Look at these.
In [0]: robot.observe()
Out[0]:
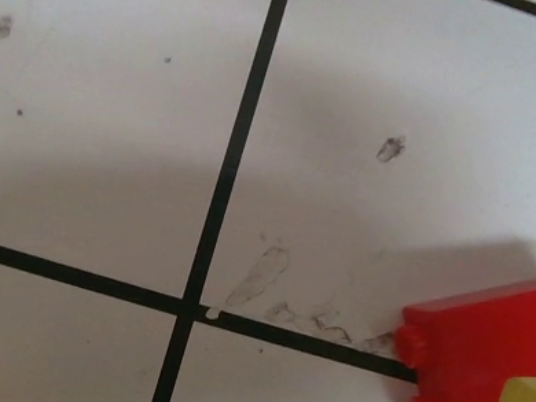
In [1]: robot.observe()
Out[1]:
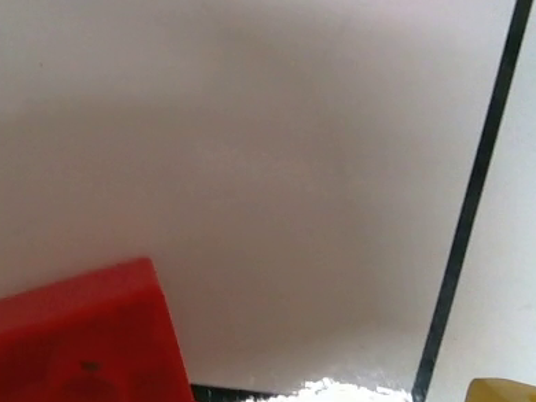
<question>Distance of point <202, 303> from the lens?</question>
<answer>Somewhere near 103 millimetres.</answer>
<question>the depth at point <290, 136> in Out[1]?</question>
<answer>Roughly 104 millimetres from the viewpoint.</answer>
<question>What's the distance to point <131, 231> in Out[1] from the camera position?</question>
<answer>It's about 98 millimetres away.</answer>
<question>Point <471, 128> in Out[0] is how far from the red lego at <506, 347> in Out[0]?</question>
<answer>Close to 55 millimetres.</answer>
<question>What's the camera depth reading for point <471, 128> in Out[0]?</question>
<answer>It's about 142 millimetres away.</answer>
